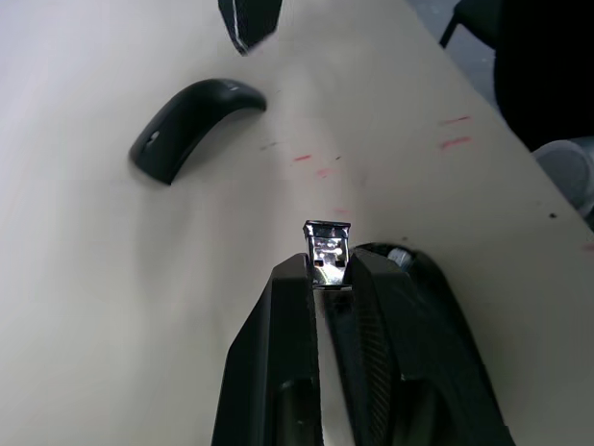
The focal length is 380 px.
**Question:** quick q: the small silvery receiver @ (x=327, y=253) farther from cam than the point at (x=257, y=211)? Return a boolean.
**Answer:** false

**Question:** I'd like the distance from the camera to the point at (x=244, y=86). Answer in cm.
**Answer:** around 28.5 cm

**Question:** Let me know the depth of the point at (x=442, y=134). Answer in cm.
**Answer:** around 25.0 cm

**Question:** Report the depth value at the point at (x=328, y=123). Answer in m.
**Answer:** around 0.275 m

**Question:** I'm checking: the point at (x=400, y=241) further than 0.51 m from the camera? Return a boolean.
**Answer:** false

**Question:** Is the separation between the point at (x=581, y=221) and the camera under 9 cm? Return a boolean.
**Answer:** false

